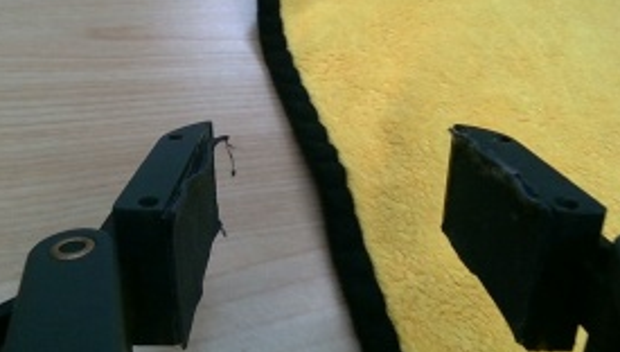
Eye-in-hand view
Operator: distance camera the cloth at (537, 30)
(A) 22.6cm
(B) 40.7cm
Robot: A
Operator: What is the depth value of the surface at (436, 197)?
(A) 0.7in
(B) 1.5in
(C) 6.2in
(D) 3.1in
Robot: C
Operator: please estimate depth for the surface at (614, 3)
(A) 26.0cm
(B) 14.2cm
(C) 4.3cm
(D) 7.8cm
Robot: A
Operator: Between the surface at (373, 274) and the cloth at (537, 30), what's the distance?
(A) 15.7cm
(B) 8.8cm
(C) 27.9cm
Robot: A
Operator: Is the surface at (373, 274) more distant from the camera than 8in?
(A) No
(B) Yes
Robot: A
